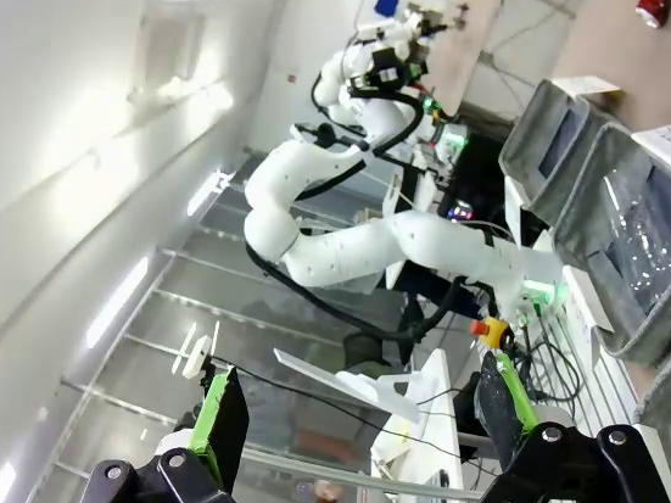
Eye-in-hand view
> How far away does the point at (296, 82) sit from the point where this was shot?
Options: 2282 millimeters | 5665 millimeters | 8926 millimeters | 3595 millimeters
5665 millimeters
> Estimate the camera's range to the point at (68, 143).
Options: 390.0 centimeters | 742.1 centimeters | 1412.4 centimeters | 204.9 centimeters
204.9 centimeters
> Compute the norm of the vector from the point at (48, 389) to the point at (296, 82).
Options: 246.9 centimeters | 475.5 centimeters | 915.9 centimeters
475.5 centimeters
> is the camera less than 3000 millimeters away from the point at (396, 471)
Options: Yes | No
Yes
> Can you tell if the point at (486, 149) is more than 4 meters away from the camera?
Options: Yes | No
No
